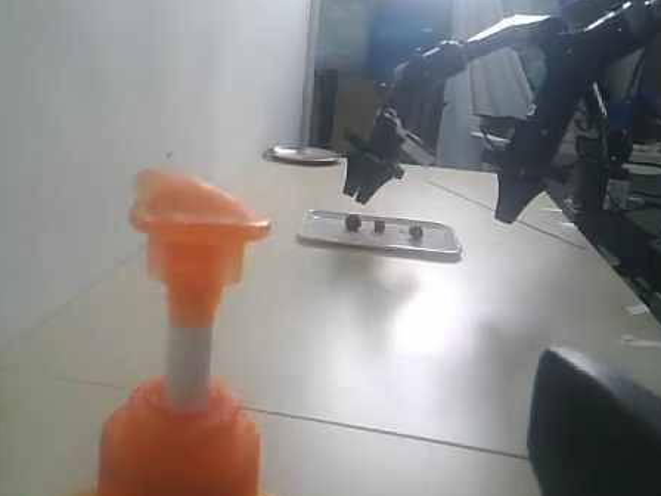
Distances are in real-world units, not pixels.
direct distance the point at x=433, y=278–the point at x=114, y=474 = 0.887 m
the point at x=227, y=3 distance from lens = 1.274 m
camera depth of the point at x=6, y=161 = 0.623 m
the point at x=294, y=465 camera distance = 0.559 m
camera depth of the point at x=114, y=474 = 0.146 m
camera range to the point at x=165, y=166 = 1.058 m
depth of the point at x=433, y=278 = 1.013 m
